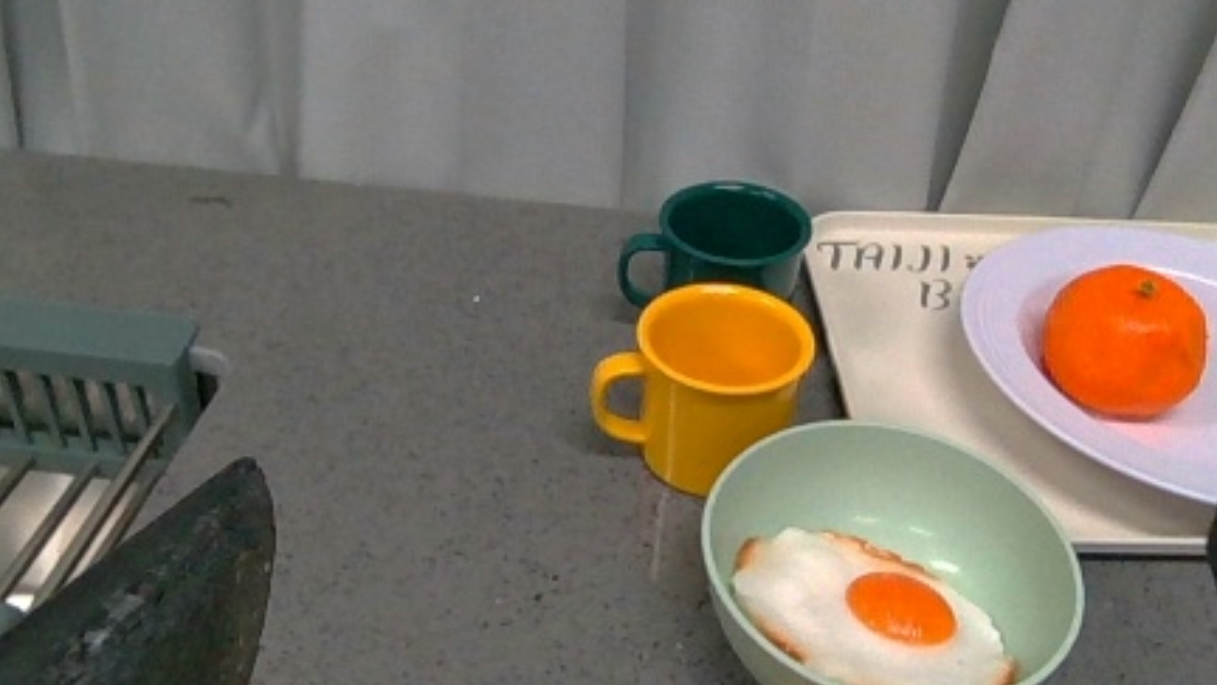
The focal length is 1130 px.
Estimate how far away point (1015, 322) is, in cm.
58.0
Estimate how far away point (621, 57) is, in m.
0.65
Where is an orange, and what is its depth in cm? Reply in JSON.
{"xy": [1122, 328], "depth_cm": 51.6}
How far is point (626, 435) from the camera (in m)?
0.50
